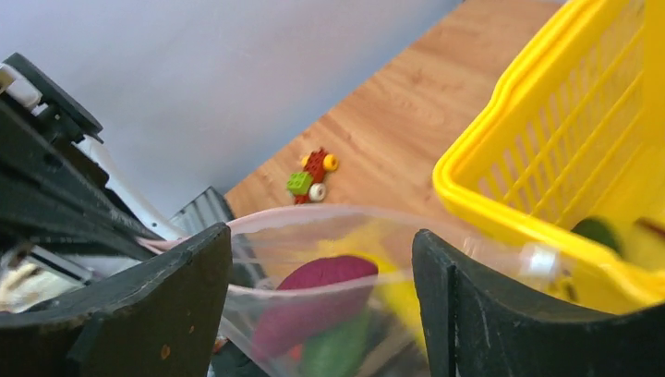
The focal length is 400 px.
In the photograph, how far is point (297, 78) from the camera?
807 millimetres

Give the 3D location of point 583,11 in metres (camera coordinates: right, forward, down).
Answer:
(0.201, 0.311, -0.142)

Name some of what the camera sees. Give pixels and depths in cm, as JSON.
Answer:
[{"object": "small wheeled block toy", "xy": [312, 177], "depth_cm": 66.3}]

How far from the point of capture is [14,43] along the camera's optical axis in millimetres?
574

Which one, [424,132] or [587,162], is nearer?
[587,162]

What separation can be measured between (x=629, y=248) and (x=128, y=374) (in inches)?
18.69

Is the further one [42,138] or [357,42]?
[357,42]

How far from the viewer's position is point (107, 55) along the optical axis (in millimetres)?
634

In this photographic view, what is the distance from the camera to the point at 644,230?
1.325 ft

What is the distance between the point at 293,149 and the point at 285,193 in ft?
0.38

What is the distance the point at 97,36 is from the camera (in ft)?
2.02

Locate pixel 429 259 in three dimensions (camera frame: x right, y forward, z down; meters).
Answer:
(0.029, 0.118, 0.021)

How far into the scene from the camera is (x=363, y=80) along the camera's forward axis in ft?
2.91

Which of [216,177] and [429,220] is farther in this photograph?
[216,177]

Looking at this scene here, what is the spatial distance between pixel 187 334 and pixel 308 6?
0.75 m

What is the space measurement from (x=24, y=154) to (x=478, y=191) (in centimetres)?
27.9

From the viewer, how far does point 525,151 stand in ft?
1.03

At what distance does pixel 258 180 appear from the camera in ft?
2.55
